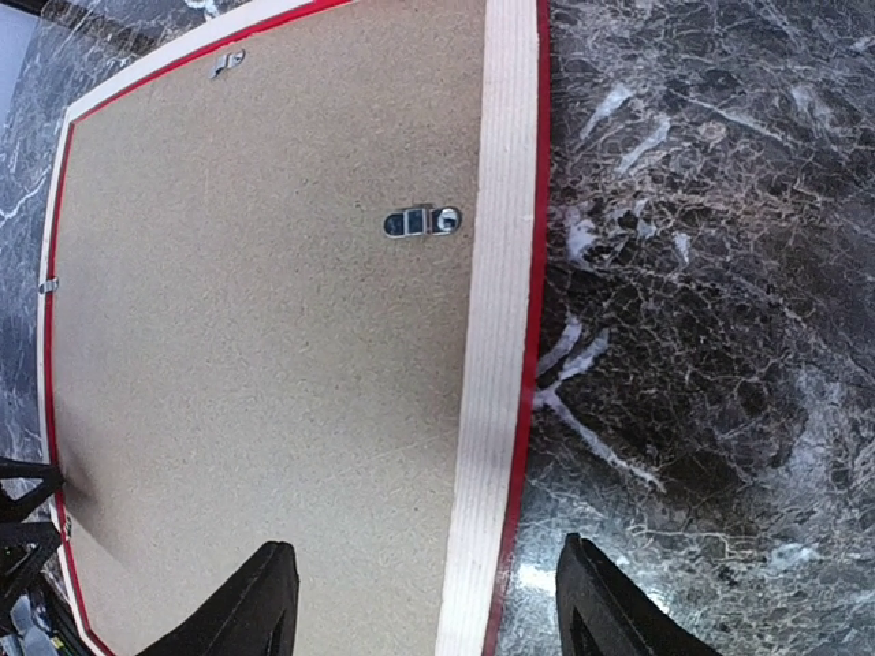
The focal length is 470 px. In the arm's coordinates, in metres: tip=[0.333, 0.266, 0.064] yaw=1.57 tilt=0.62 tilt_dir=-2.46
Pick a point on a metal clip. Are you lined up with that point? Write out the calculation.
Metal clip: pixel (412, 222)
Going straight down, the gripper lands at: (474, 518)
Error right in the picture ≈ -0.021 m
Error up in the picture ≈ 0.085 m
Picture right, in the arm's axes = (cos(yaw), sin(yaw)) = (cos(1.57), sin(1.57)) = (0.001, 1.000)
Picture up, in the arm's axes = (-sin(yaw), cos(yaw)) = (-1.000, 0.001)
Move = error right × picture right + error up × picture up = -0.021 × (0.001, 1.000) + 0.085 × (-1.000, 0.001) = (-0.085, -0.021) m
New position = tip + move = (0.333, 0.266) + (-0.085, -0.021) = (0.248, 0.245) m
Distance to move = √((-0.085)² + (-0.021)²) = 0.088 m
Lined up (within 0.02 m)? 0.088 ≥ 0.02, so no
